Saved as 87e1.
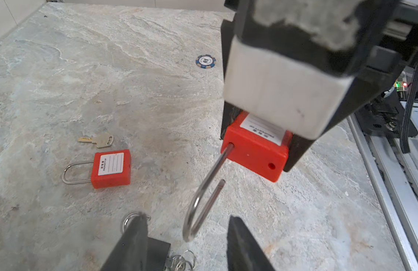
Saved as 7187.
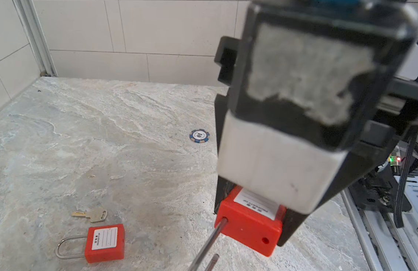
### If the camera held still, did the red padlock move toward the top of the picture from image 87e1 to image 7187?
no

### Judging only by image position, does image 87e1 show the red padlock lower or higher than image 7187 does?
higher

